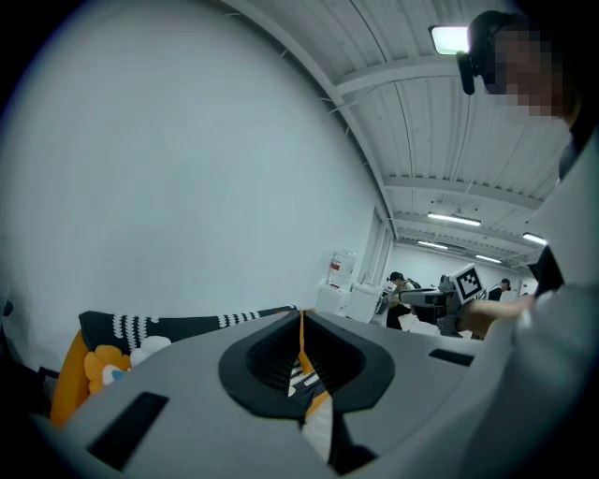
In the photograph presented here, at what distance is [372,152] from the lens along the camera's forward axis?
1698 mm

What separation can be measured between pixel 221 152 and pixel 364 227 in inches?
93.59

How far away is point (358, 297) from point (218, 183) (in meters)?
2.588

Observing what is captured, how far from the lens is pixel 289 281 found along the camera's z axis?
3.979 ft

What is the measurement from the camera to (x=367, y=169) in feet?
7.040

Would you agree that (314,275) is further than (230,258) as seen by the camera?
Yes

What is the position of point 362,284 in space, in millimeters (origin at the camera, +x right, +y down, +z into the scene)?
(1220, 870, 2556)

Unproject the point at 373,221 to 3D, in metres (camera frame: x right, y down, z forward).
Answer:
(1.781, -0.463, 3.169)

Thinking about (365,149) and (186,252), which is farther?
(365,149)

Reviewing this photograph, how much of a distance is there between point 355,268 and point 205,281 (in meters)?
2.307

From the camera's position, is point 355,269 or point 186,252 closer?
point 186,252

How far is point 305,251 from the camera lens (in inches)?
51.25

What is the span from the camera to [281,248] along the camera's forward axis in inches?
42.58

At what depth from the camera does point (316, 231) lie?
4.521ft

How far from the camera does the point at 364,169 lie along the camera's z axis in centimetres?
205.4

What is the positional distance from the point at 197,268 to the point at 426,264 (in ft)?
21.353

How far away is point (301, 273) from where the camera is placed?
1313mm
